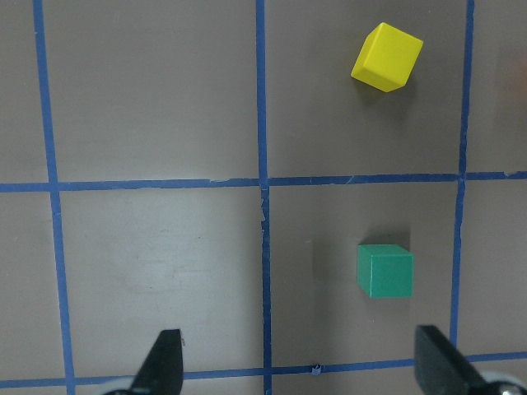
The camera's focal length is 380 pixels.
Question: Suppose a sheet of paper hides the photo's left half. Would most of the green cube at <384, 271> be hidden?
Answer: No.

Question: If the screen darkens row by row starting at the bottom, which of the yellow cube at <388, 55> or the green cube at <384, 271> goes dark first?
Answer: The green cube.

